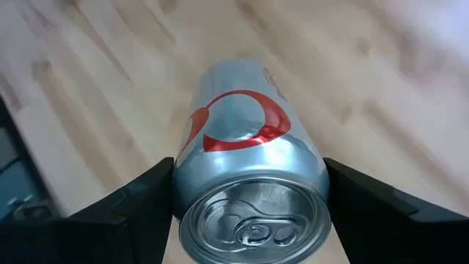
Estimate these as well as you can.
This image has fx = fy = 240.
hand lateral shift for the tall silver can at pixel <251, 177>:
left by 4 mm
